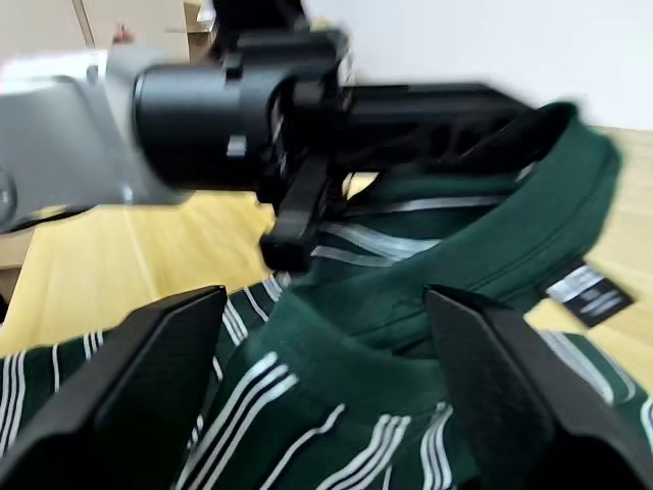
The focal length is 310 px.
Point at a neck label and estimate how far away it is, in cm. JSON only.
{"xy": [586, 291], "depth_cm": 9.3}
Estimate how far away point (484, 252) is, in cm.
9.9
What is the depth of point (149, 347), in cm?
6.3
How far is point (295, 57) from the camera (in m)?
0.106
